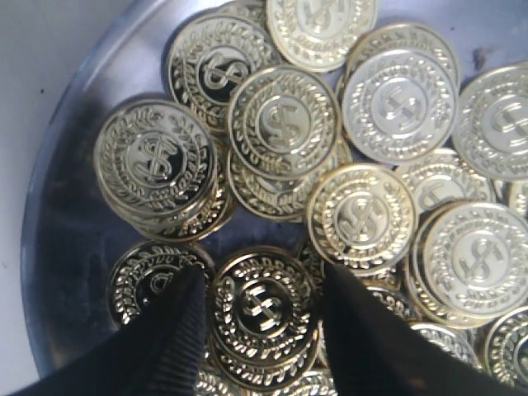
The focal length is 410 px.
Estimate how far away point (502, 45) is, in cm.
12.2
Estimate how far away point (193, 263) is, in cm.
12.3
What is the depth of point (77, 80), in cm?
11.4
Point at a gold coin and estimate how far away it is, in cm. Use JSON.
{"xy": [361, 220], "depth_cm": 12.4}
